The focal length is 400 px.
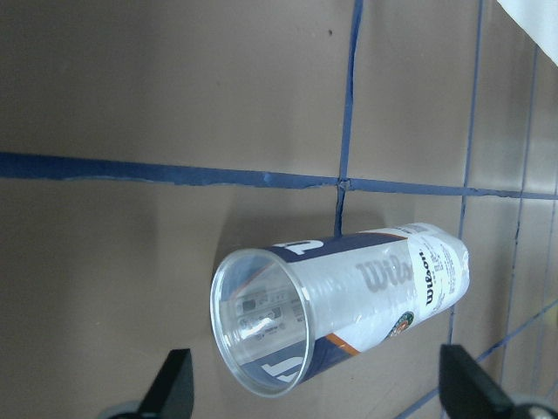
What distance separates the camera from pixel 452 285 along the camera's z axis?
291 millimetres

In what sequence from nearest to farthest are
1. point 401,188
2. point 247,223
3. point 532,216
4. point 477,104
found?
1. point 247,223
2. point 401,188
3. point 477,104
4. point 532,216

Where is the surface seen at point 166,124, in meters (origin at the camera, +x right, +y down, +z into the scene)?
(-0.059, -0.043, 0.205)

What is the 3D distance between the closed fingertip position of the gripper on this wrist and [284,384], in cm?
6.4

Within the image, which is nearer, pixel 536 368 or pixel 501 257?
pixel 501 257

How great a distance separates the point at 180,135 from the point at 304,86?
0.102 meters

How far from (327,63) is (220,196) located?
0.421 feet

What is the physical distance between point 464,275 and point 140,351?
234mm

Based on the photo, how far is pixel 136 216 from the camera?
0.651 feet

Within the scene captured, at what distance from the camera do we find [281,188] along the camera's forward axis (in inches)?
10.47

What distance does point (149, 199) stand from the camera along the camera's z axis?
202 mm

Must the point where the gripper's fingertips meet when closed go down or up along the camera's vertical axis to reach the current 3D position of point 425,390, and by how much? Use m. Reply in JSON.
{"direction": "down", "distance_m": 0.149}

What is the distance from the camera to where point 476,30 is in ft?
1.498

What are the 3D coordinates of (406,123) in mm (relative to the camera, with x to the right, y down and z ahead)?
(114, -78, 370)

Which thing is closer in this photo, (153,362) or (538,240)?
(153,362)

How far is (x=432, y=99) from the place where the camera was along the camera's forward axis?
401 millimetres

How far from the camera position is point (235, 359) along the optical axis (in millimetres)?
232

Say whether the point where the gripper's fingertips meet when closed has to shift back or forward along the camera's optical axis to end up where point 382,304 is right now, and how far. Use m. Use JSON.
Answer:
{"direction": "forward", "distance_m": 0.071}

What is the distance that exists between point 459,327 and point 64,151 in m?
0.498

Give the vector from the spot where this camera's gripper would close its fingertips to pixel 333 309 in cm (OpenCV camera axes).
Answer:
(1.4, -0.8, 4.3)

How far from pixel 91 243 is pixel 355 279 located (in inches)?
5.31

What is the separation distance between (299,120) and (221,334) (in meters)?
0.146

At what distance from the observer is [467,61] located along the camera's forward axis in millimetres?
448

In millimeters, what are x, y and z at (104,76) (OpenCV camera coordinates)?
(-80, -60, 181)

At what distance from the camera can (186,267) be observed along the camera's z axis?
0.726 ft

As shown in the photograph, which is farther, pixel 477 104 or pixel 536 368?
pixel 536 368

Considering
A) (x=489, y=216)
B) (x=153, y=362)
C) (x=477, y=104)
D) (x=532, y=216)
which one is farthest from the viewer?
(x=532, y=216)
